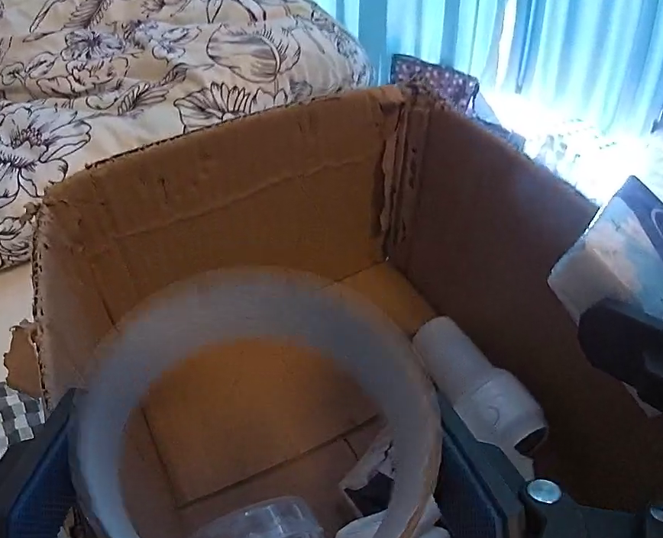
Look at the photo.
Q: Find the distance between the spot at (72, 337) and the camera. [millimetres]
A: 152 mm.
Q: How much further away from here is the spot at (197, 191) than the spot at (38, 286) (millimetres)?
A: 84 mm.
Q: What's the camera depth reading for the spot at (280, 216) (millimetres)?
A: 275 mm.
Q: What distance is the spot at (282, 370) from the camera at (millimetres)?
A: 292 mm.
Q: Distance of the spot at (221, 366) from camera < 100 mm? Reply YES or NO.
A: NO.
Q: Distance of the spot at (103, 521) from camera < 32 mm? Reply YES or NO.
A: NO.
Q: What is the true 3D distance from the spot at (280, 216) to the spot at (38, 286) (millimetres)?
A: 153 mm.
